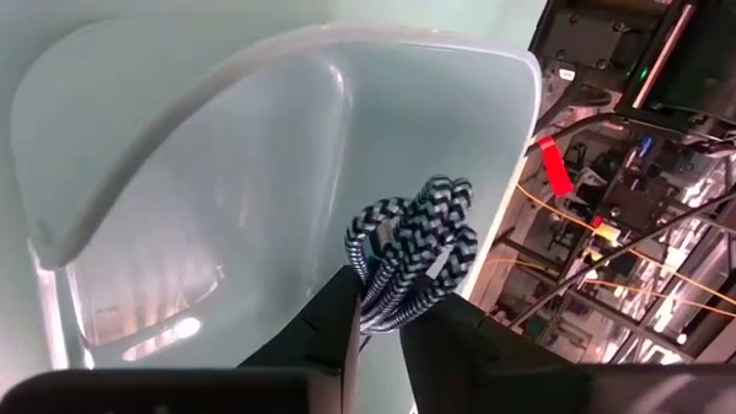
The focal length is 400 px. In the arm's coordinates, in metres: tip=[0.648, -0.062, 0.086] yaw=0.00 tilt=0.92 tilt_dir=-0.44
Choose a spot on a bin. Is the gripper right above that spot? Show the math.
Bin: pixel (241, 173)
Where the gripper would land: (232, 187)
Error right in the picture ≈ 0.005 m
Error up in the picture ≈ 0.004 m
Picture right, in the arm's axes = (cos(yaw), sin(yaw)) = (cos(0.00), sin(0.00)) = (1.000, 0.000)
Picture up, in the arm's axes = (-sin(yaw), cos(yaw)) = (0.000, 1.000)
Move = error right × picture right + error up × picture up = 0.005 × (1.000, 0.000) + 0.004 × (0.000, 1.000) = (0.005, 0.004) m
Goal = tip + move = (0.648, -0.062) + (0.005, 0.004) = (0.653, -0.058) m
Length of the move = √(0.005² + 0.004²) = 0.006 m
Lined up (within 0.02 m)? 0.006 < 0.02, so yes
